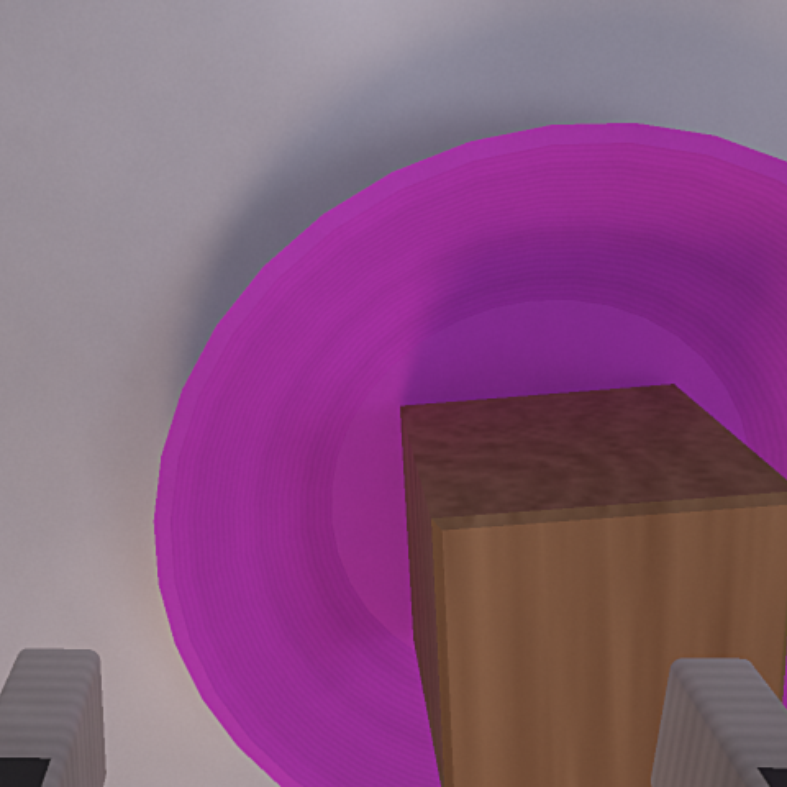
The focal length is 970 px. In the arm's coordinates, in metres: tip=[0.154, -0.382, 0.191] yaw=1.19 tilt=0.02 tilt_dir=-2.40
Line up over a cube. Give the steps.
Cube: at (582, 576)
Spot straight below the gripper: (343, 392)
Offset right in the picture ≈ 0.032 m
Offset up in the picture ≈ -0.011 m
Picture right, in the arm's axes = (cos(yaw), sin(yaw)) = (cos(1.19), sin(1.19)) = (0.372, 0.928)
Picture up, in the arm's axes = (-sin(yaw), cos(yaw)) = (-0.928, 0.372)
Move = offset right × picture right + offset up × picture up = 0.032 × (0.372, 0.928) + (-0.011) × (-0.928, 0.372) = (0.022, 0.026) m
Target = tip + move = (0.154, -0.382) + (0.022, 0.026) = (0.176, -0.356) m
Distance to move = √(0.022² + 0.026²) = 0.034 m
Lined up already (within 0.02 m)? 0.034 ≥ 0.02, so no
